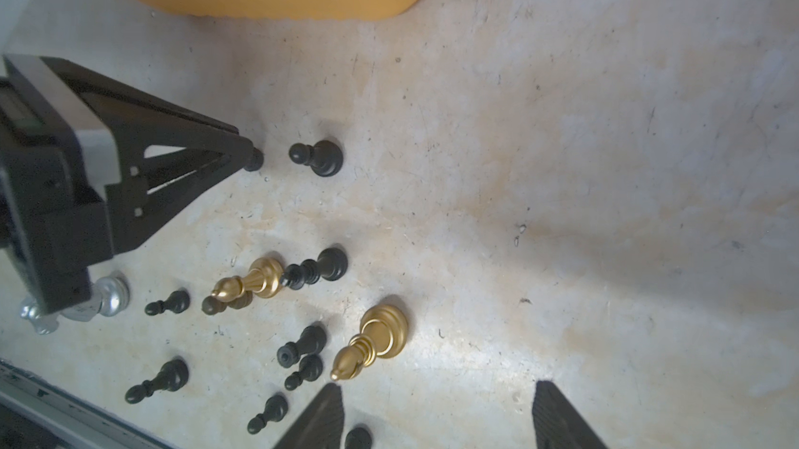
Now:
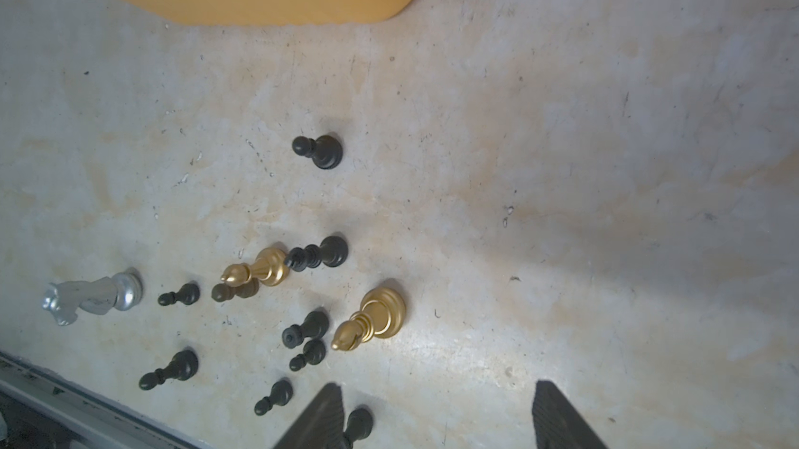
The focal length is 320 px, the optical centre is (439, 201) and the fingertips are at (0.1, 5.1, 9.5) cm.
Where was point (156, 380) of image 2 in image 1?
[144, 393]
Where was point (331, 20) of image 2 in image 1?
[334, 15]
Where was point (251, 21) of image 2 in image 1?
[247, 13]
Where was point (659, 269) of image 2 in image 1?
[679, 297]
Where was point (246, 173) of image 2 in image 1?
[239, 177]
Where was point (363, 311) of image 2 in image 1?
[364, 332]
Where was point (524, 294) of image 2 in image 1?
[534, 317]
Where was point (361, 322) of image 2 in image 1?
[361, 346]
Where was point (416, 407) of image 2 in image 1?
[417, 429]
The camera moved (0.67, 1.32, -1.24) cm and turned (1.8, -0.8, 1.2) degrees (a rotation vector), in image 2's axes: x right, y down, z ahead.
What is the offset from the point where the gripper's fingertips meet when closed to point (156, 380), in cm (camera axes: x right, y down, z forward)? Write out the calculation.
In image 1: (144, 393)
Lens distortion: small
With the camera's turn undone = (144, 393) rotated by (-1.8, 0.8, -1.2) degrees = (151, 411)
Shift in y = 411 - 380 = 31 px
Pixels from centre = 411 - 201 = 210 px
Depth = (focal length * move down - pixels from centre * move ahead) / shift = (320 * 1.32 - 210 * (-1.24)) / 31 = (422.4 - (-260.4)) / 31 = 682.8 / 31 = 22.0 cm
Right of the camera ≈ -19.6 cm
Down from the camera ≈ 11.5 cm
Offset = (right, down, depth) - fingertips = (-19.6, 11.5, 22.0) - (0.1, 5.1, 9.5) = (-19.7, 6.4, 12.5) cm
Would the fingertips close on that exact spot? no
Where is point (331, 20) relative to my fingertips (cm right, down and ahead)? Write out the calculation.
In image 1: (334, 15)
Lens distortion: small
With the camera's turn undone = (334, 15) rotated by (-1.8, 0.8, -1.2) degrees = (337, 31)
Shift in y = 31 - 20 = 11 px
Pixels from centre = 31 - 201 = -170 px
Depth = (focal length * move down - pixels from centre * move ahead) / shift = (320 * 1.32 - (-170) * (-1.24)) / 11 = (422.4 - 210.8) / 11 = 211.6 / 11 = 19.2 cm
Right of the camera ≈ -6.5 cm
Down from the camera ≈ -10.2 cm
Offset = (right, down, depth) - fingertips = (-6.5, -10.2, 19.2) - (0.1, 5.1, 9.5) = (-6.6, -15.3, 9.7) cm
Would the fingertips close on that exact spot? no
